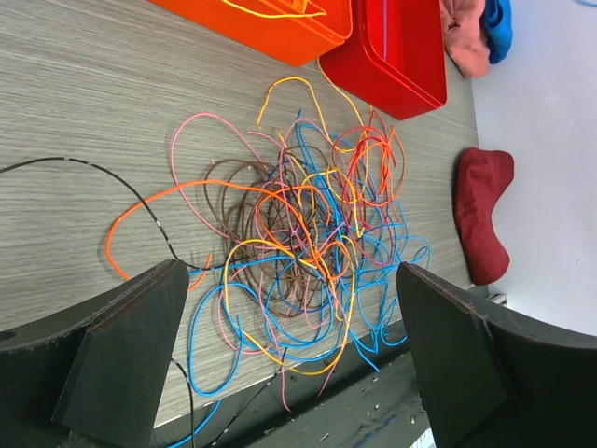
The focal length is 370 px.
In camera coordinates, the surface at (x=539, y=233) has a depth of seventy centimetres.
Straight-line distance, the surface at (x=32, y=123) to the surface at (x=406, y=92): thirty-six centimetres.
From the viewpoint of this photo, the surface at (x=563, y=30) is sixty-seven centimetres away.
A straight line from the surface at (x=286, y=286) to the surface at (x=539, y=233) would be sixty-one centimetres long.
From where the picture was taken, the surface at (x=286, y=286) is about thirty-two centimetres away.
